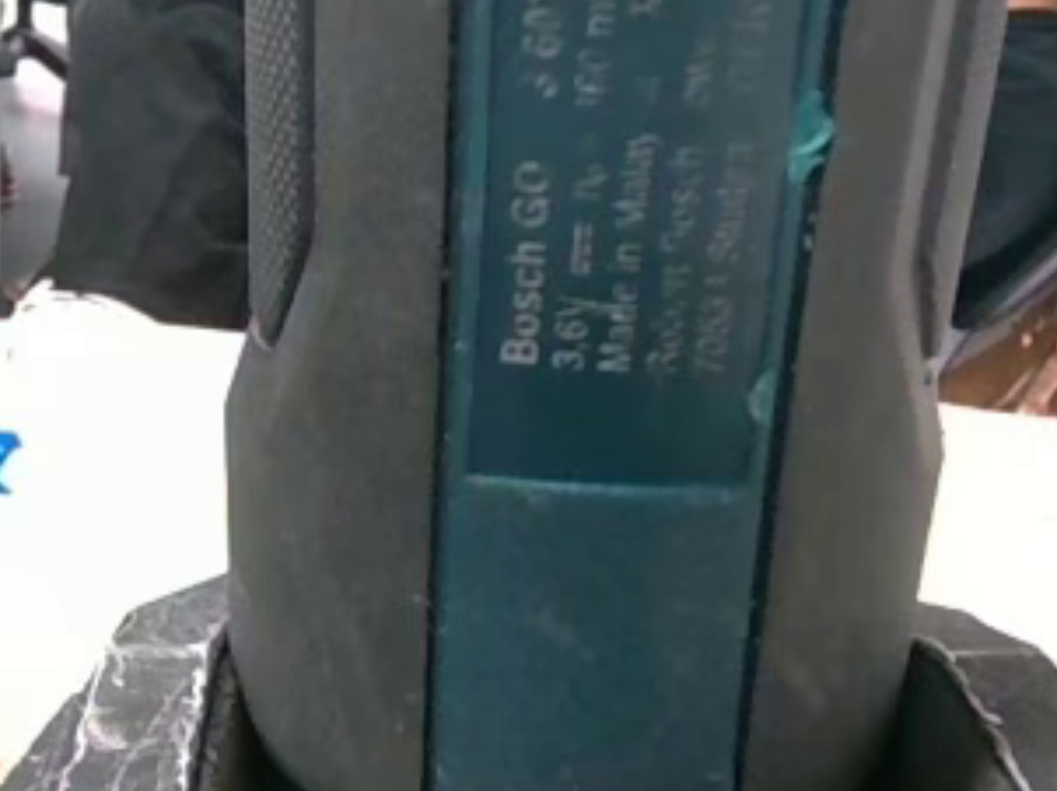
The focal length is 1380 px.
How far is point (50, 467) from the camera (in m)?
0.486
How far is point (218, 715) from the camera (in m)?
0.071
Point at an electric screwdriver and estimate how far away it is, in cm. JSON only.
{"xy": [614, 152], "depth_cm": 5.8}
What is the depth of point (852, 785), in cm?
7.4
